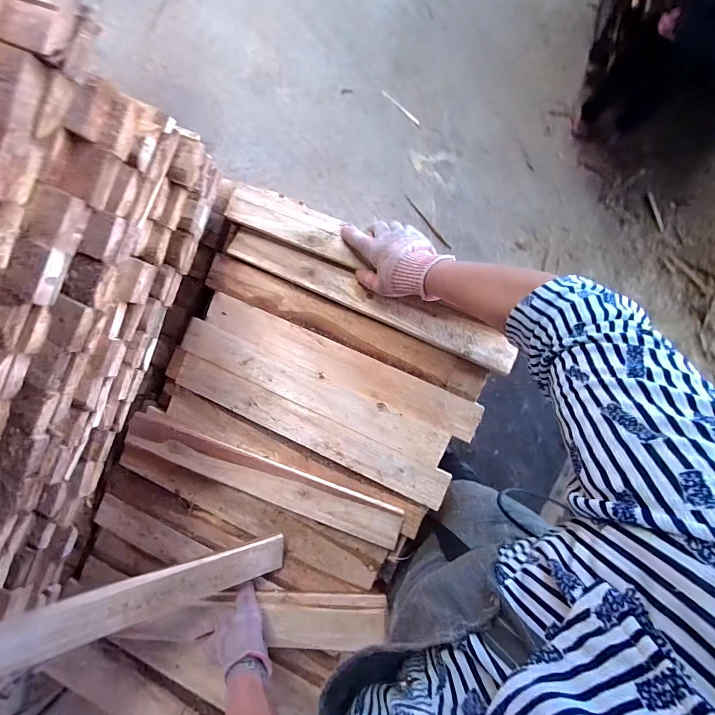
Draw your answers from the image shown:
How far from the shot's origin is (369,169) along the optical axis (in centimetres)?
214.7

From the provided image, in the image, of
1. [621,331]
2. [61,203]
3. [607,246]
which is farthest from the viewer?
[607,246]

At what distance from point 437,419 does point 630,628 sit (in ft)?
1.351

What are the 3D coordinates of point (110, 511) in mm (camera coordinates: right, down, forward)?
(-466, 289, 625)

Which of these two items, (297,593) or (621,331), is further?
(297,593)

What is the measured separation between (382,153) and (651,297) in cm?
178.6

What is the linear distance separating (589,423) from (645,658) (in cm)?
13.1

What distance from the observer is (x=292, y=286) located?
0.589 metres

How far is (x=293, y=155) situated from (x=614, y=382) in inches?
94.78

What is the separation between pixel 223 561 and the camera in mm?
505

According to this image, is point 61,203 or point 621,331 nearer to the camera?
point 621,331

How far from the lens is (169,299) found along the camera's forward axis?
58.9 cm

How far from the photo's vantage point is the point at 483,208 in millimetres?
2166

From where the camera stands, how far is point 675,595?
14.5 centimetres

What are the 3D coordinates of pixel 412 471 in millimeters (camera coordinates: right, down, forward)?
(87, 184, 560)

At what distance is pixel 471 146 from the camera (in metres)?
2.130

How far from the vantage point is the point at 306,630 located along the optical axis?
0.541 meters

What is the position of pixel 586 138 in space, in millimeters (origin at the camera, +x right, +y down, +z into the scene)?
(1333, -1276, 2126)

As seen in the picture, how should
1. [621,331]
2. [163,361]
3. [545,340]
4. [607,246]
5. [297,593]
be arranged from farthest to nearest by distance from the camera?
[607,246] → [163,361] → [297,593] → [545,340] → [621,331]

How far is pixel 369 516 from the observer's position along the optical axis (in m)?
0.553

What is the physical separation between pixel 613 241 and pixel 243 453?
7.852 feet

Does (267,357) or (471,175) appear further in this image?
(471,175)

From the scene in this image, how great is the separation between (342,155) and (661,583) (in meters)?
2.414
